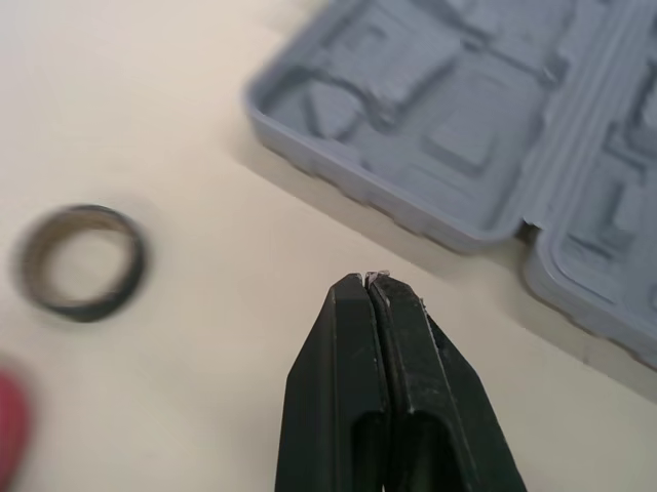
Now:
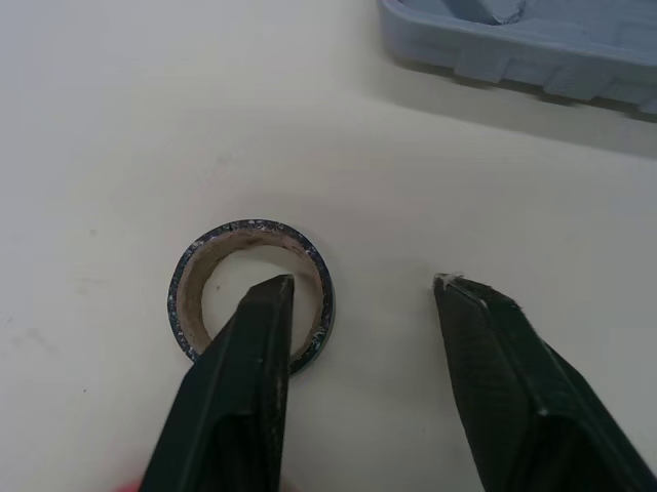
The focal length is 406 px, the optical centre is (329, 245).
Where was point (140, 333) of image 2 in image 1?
out of view
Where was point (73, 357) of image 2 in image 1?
out of view
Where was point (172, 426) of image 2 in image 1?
on the gripper
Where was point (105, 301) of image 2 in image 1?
out of view
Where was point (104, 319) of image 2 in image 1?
out of view
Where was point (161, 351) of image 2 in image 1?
out of view
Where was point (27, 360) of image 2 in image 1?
out of view
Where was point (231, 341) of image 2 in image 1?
on the gripper
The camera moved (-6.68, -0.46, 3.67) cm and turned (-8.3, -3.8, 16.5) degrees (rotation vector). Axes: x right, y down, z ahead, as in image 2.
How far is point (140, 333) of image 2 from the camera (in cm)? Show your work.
In image 1: out of view, so can't triangulate
Depth by eye ≈ 11.1 cm
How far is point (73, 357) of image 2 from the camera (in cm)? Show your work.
In image 1: out of view, so can't triangulate
Depth by eye ≈ 11.0 cm
